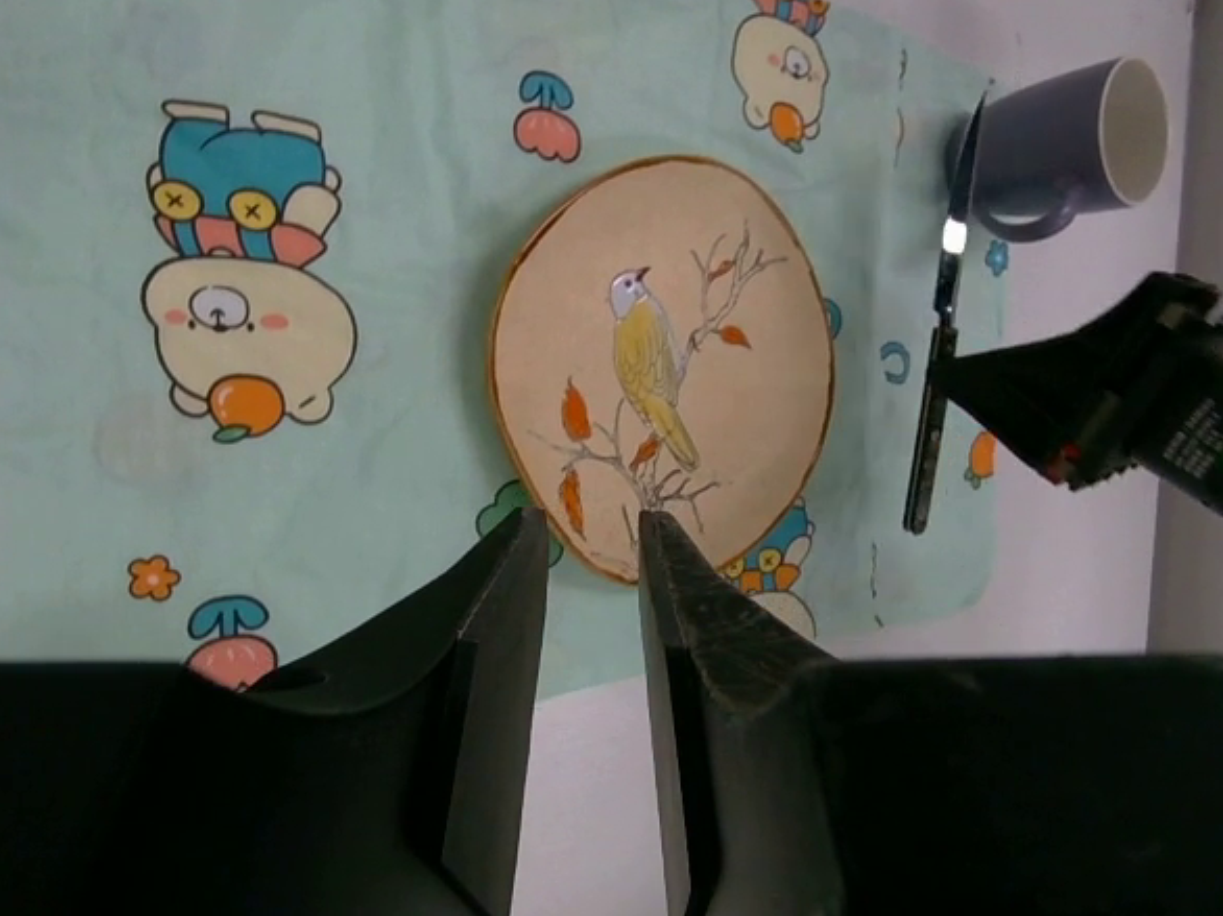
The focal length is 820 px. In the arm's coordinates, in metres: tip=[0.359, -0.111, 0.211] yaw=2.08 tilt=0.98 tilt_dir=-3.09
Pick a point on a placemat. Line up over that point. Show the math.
Placemat: at (276, 147)
Spot straight below the gripper: (318, 458)
Offset right in the image ≈ -0.014 m
Offset up in the image ≈ 0.115 m
Image right, in the arm's axes = (cos(yaw), sin(yaw)) = (cos(2.08), sin(2.08)) = (-0.487, 0.873)
Image up, in the arm's axes = (-sin(yaw), cos(yaw)) = (-0.873, -0.487)
Move = offset right · image right + offset up · image up = -0.014 · (-0.487, 0.873) + 0.115 · (-0.873, -0.487) = (-0.094, -0.068) m
New position = tip + move = (0.359, -0.111) + (-0.094, -0.068) = (0.265, -0.179) m
Distance to move = √((-0.094)² + (-0.068)²) = 0.116 m
Lined up before the move (within 0.02 m)? 0.116 ≥ 0.02, so no
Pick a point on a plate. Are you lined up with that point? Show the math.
Plate: at (662, 359)
Spot straight below the gripper: (318, 458)
Offset right in the image ≈ 0.159 m
Offset up in the image ≈ 0.041 m
Image right, in the arm's axes = (cos(yaw), sin(yaw)) = (cos(2.08), sin(2.08)) = (-0.487, 0.873)
Image up, in the arm's axes = (-sin(yaw), cos(yaw)) = (-0.873, -0.487)
Move = offset right · image right + offset up · image up = 0.159 · (-0.487, 0.873) + 0.041 · (-0.873, -0.487) = (-0.113, 0.119) m
New position = tip + move = (0.359, -0.111) + (-0.113, 0.119) = (0.246, 0.008) m
Distance to move = √((-0.113)² + 0.119²) = 0.164 m
Lined up (within 0.02 m)? 0.164 ≥ 0.02, so no
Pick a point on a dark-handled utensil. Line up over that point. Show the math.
Dark-handled utensil: at (963, 178)
Spot straight below the gripper: (318, 458)
Offset right in the image ≈ 0.377 m
Offset up in the image ≈ 0.155 m
Image right, in the arm's axes = (cos(yaw), sin(yaw)) = (cos(2.08), sin(2.08)) = (-0.487, 0.873)
Image up, in the arm's axes = (-sin(yaw), cos(yaw)) = (-0.873, -0.487)
Move = offset right · image right + offset up · image up = 0.377 · (-0.487, 0.873) + 0.155 · (-0.873, -0.487) = (-0.319, 0.254) m
New position = tip + move = (0.359, -0.111) + (-0.319, 0.254) = (0.040, 0.143) m
Distance to move = √((-0.319)² + 0.254²) = 0.408 m
Lined up before the move (within 0.02 m)? 0.408 ≥ 0.02, so no
